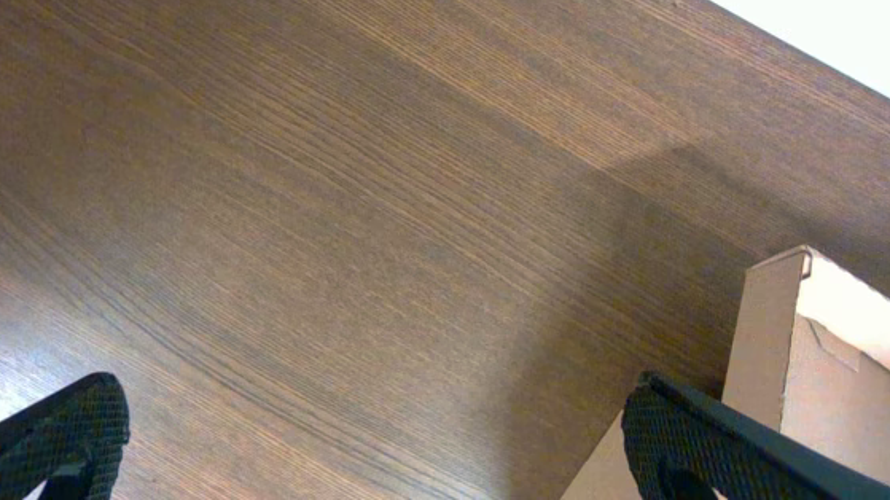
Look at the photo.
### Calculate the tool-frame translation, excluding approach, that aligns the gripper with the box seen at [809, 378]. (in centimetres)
25.4 cm right / 15.1 cm down

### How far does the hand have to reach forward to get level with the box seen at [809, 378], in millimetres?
162 mm

